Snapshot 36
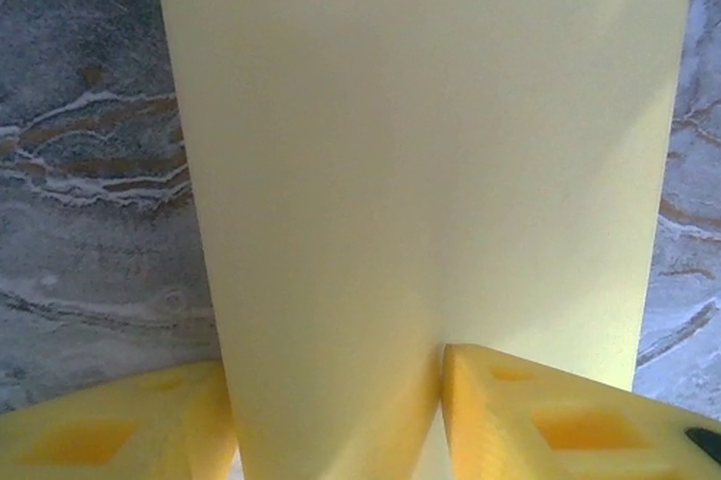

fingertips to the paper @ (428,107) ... Right 1 cm, up 4 cm and forward 1 cm
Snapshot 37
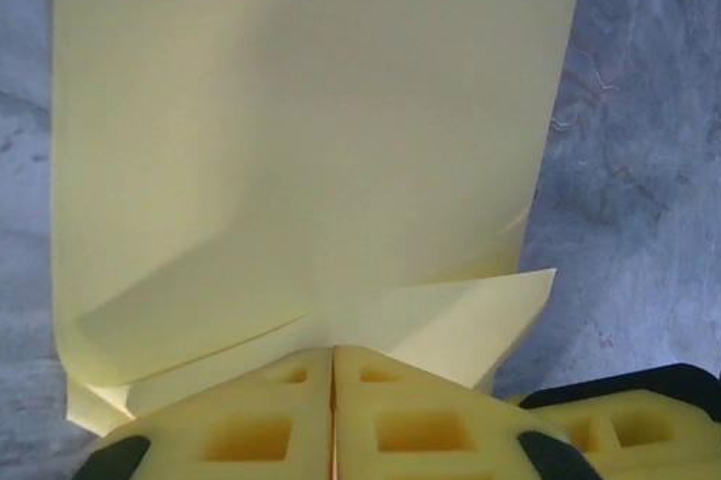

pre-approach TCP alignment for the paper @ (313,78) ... Left 0 cm and up 5 cm
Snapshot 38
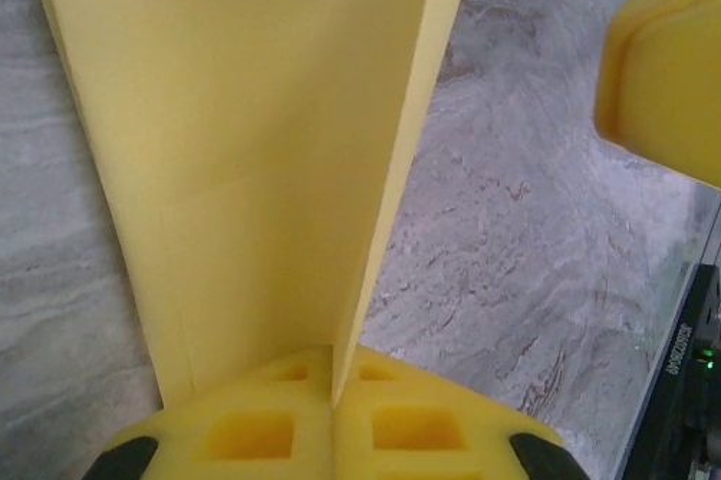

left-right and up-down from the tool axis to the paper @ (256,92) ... Left 1 cm and up 5 cm
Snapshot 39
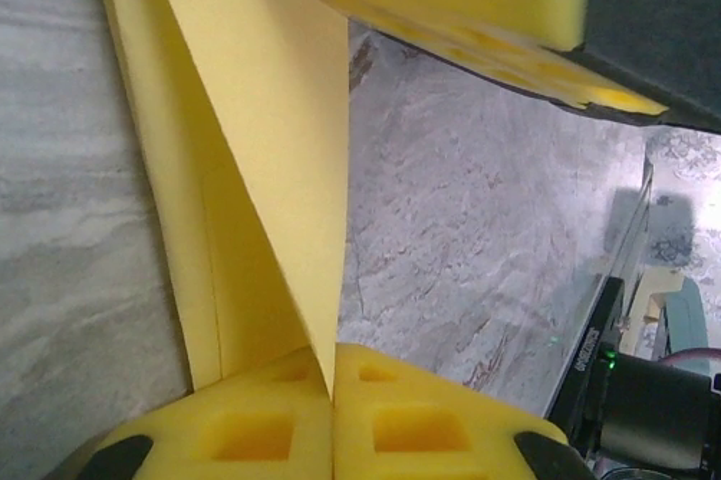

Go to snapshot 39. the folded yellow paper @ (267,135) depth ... 8 cm
